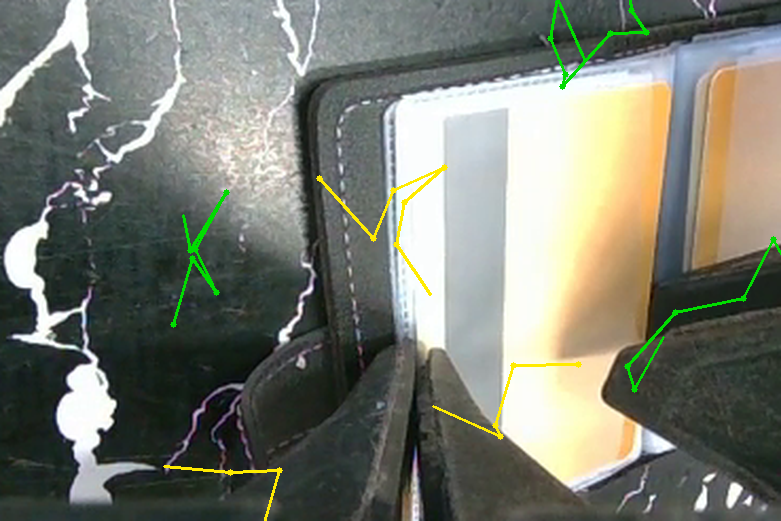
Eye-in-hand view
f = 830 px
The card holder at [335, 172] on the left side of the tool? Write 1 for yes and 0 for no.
1
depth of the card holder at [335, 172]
13 cm
